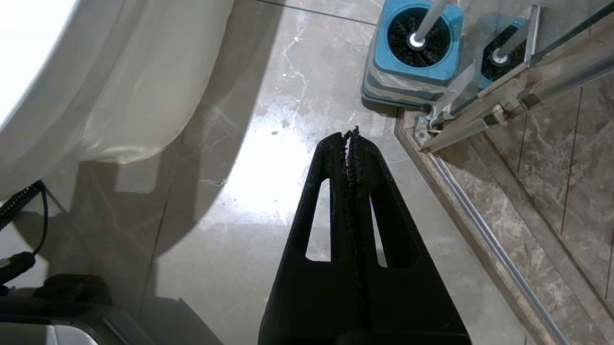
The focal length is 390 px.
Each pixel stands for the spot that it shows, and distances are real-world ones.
Q1. need distance pixel (256, 272) to pixel (141, 207)
A1. Roughly 21.3cm

Q2. Which has the lower depth value, pixel (499, 78) or pixel (131, 226)?
A2. Pixel (499, 78)

Q3. depth from camera for pixel (66, 227)
A3. Roughly 62.9cm

Q4. Report the depth value at pixel (141, 207).
A4. Roughly 63.0cm

Q5. Give me the range from the camera to pixel (232, 158).
A5. Roughly 63.5cm

Q6. How far away from the viewer does pixel (507, 336) sit?
A6. Roughly 60.6cm

Q7. Work out how far pixel (66, 227) is from pixel (232, 158).
A7. Roughly 29.2cm

